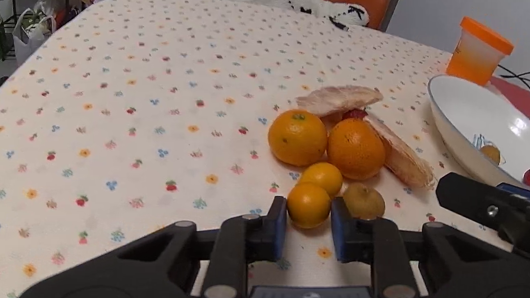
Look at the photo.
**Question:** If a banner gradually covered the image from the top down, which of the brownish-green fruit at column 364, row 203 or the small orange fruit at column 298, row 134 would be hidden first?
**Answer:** the small orange fruit

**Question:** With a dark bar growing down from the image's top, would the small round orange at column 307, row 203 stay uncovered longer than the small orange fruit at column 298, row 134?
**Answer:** yes

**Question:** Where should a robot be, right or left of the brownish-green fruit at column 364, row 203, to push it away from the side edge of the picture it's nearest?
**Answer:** right

